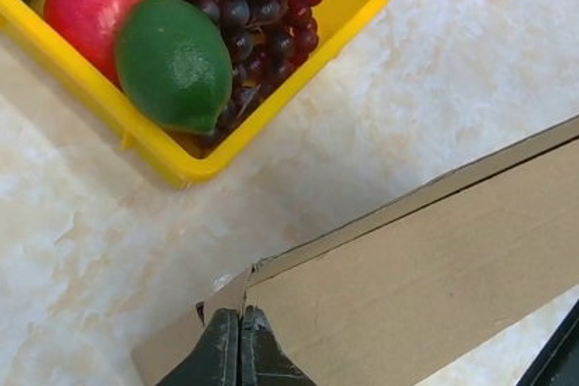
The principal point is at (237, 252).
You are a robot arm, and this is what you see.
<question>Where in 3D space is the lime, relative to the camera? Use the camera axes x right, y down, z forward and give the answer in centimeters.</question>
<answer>(-3.6, -10.5, 30.1)</answer>
